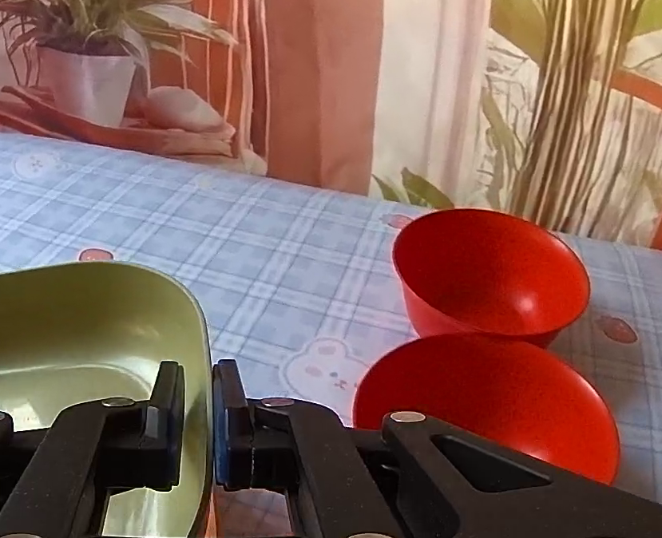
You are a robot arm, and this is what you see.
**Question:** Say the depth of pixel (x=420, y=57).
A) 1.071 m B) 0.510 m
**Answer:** B

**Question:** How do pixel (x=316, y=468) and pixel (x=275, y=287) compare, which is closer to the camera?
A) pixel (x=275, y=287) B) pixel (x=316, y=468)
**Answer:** B

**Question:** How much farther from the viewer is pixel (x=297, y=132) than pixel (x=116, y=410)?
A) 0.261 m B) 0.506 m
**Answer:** B

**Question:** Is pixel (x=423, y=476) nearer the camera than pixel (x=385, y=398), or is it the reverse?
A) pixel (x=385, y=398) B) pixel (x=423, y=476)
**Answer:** B

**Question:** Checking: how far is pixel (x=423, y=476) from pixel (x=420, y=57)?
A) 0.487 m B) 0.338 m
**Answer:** A

